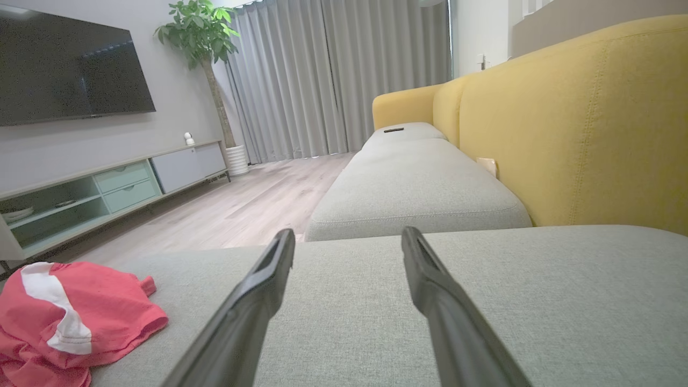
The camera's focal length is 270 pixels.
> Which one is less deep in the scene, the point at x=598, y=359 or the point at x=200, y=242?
The point at x=598, y=359 is closer to the camera.
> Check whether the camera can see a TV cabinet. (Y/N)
Y
